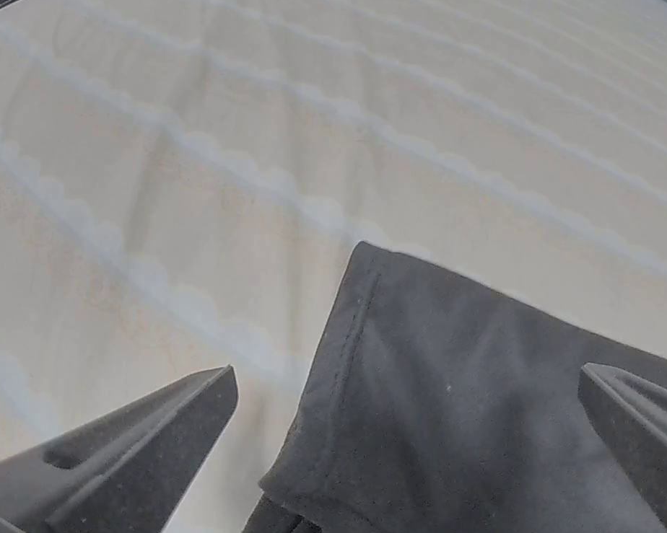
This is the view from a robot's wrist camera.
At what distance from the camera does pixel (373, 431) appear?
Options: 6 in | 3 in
6 in
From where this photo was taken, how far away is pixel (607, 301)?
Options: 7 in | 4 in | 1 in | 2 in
7 in
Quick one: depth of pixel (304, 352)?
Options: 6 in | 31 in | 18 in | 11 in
6 in
